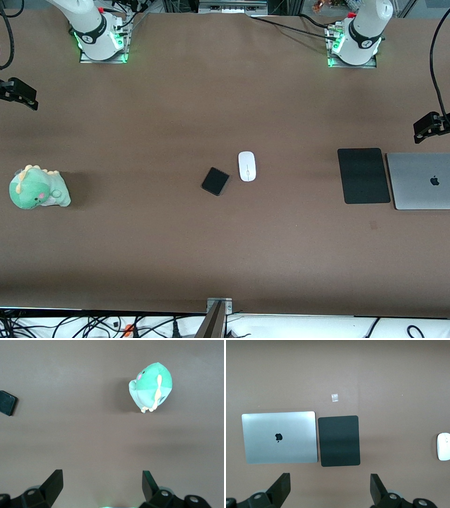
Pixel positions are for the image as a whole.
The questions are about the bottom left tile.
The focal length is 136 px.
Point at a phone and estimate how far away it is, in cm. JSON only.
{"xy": [7, 403], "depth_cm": 54.7}
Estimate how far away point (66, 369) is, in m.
0.53
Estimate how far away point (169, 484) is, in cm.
62.5
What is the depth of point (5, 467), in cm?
62.0
